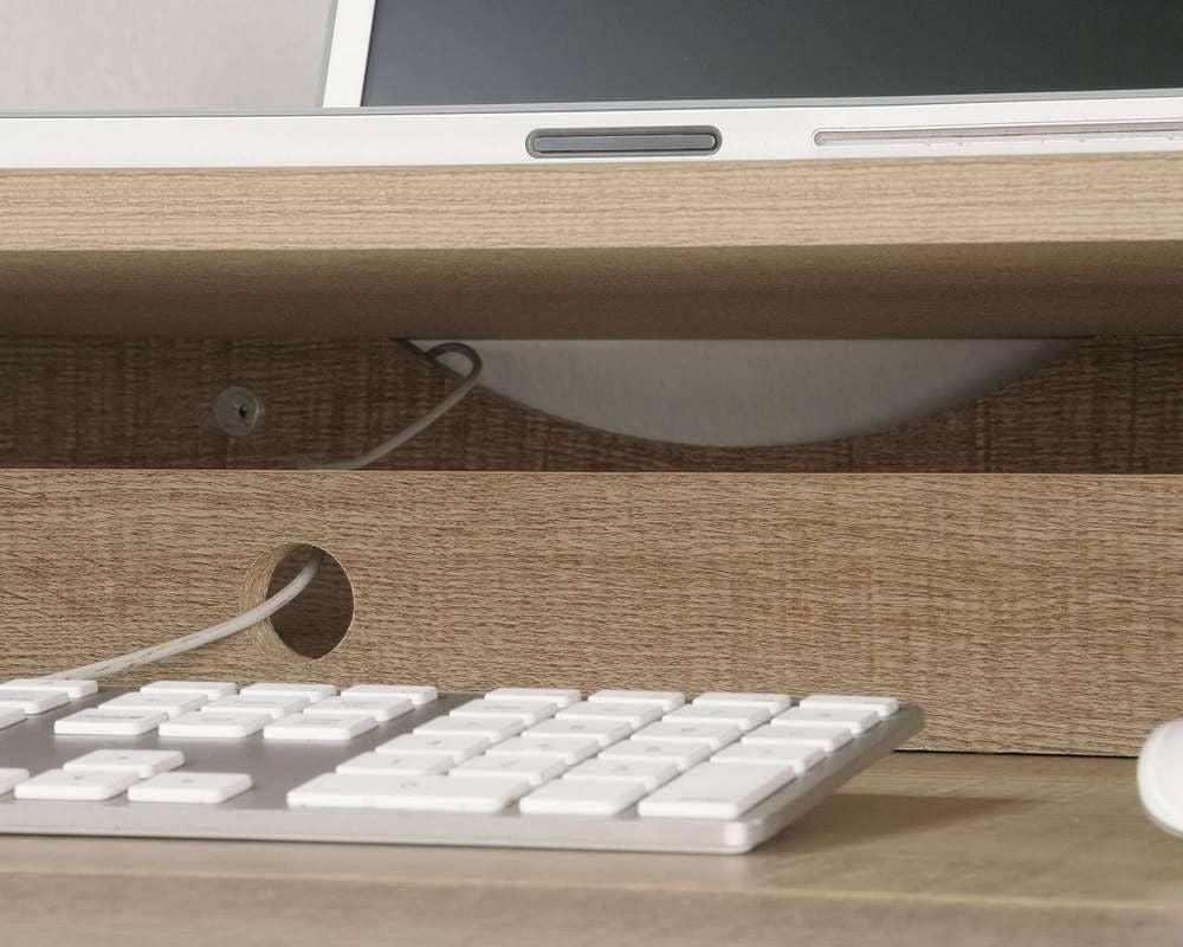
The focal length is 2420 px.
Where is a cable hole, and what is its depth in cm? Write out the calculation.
Position in the image: (308, 610)
Edge pixels: (277, 548), (327, 654)
Size in the image = √((327 - 277)² + (654 - 548)²) = 117 px
True size ≈ 2.6 cm
Distance from the camera = focal length × true size / size in the image = 2420 × 2.6 / 117 = 53.8 cm
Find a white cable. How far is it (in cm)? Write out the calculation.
Position in the image: (314, 559)
Edge pixels: (47, 676), (480, 367)
Size in the image = √((480 - 47)² + (676 - 367)²) = 532 px
True size ≈ 10.2 cm
Distance from the camera = focal length × true size / size in the image = 2420 × 10.2 / 532 = 46.4 cm
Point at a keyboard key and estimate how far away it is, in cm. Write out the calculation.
Position in the image: (408, 792)
Edge pixels: (288, 794), (527, 792)
Size in the image = √((527 - 288)² + (794 - 792)²) = 239 px
True size ≈ 3.4 cm
Distance from the camera = focal length × true size / size in the image = 2420 × 3.4 / 239 = 34.4 cm
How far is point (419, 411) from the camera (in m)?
0.59
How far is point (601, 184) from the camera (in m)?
0.40
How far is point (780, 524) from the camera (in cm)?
44.2
